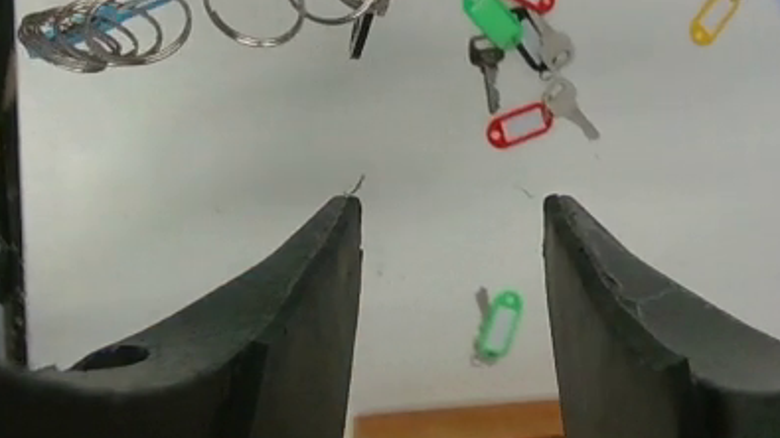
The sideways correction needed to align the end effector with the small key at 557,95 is 0.07 m right.
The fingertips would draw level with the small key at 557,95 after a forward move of 0.27 m.
